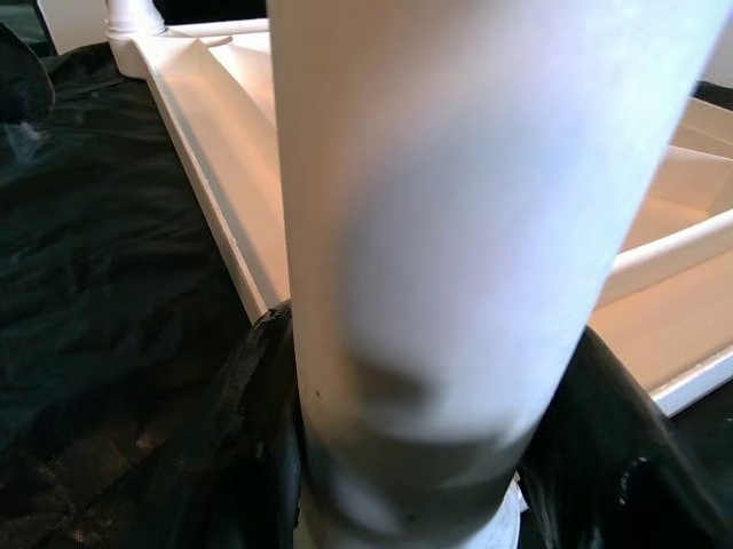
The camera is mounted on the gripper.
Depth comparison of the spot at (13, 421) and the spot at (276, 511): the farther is the spot at (13, 421).
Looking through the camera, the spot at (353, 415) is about 2.3in away.
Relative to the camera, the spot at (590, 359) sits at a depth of 2.5in.
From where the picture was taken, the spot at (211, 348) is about 6.4in away.
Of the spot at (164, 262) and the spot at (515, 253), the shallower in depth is the spot at (515, 253).
